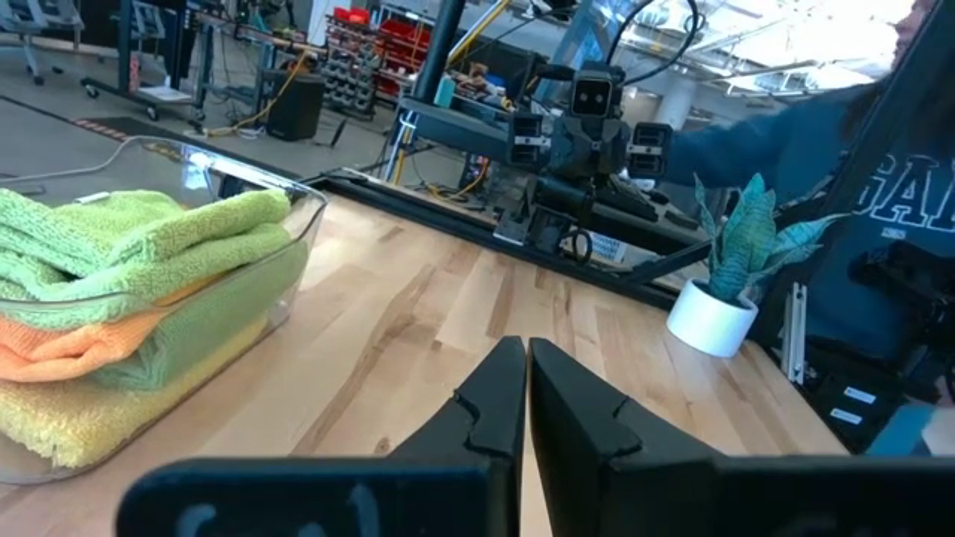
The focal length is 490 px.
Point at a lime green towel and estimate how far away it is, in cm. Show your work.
Position in the image: (220, 311)
Endpoints: (118, 387), (306, 247)
Size in the image = sqrt((306 - 118)^2 + (387 - 247)^2) = 234 px
Physical size ≈ 14.4 cm
Distance = focal length * physical size / size in the image = 490 * 14.4 / 234 = 30.2 cm
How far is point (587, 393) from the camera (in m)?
0.08
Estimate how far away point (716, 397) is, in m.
0.41
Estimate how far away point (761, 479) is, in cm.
3.5
